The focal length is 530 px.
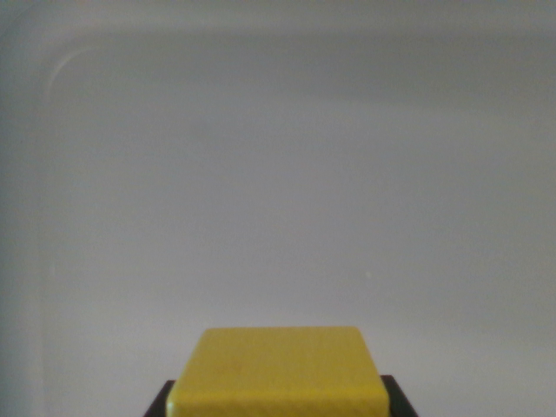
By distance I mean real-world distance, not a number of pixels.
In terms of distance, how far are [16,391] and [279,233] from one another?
9.14 inches

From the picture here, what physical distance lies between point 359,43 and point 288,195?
118mm

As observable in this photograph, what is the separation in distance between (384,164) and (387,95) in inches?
1.92

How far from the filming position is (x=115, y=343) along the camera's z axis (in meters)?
0.40

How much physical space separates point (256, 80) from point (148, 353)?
0.713ft

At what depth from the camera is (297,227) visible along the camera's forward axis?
391 mm

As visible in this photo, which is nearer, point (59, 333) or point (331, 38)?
point (331, 38)

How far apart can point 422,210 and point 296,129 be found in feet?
0.36

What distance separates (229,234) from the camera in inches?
15.44

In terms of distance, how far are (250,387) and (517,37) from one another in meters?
0.35

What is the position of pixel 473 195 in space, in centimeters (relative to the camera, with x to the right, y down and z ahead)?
(13.9, -1.4, 38.6)

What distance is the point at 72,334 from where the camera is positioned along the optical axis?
40.1 cm

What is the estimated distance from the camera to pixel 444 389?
0.40 meters

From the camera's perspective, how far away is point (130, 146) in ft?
1.27

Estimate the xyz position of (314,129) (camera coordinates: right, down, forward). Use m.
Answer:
(0.024, -0.061, 0.383)

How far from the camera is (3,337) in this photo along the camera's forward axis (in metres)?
0.40

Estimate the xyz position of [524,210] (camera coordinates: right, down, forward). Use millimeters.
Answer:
(175, -3, 387)

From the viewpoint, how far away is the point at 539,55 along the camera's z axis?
375mm

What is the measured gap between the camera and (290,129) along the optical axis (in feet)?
1.26
